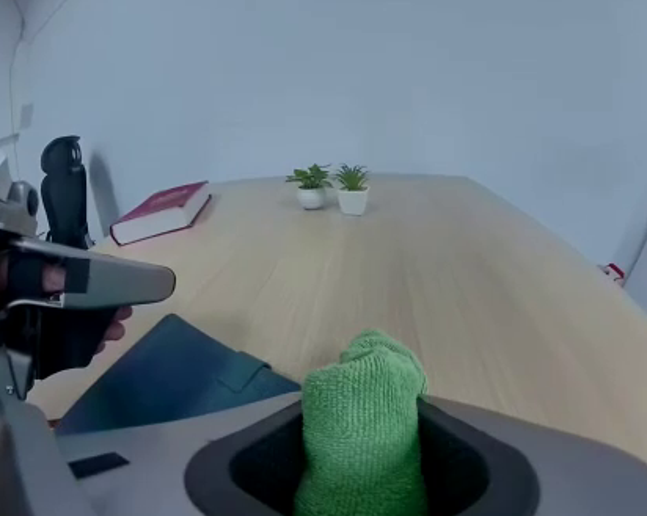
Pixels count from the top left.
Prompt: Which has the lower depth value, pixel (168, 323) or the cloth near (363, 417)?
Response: The cloth near (363, 417).

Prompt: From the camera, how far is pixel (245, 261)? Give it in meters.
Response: 0.317 meters.

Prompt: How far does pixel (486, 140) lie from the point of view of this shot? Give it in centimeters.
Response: 69.3 centimeters.

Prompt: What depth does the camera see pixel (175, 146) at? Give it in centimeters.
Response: 98.3 centimeters.

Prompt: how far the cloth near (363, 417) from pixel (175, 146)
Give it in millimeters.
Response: 1276 millimeters.

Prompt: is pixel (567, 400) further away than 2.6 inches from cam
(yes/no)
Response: Yes.

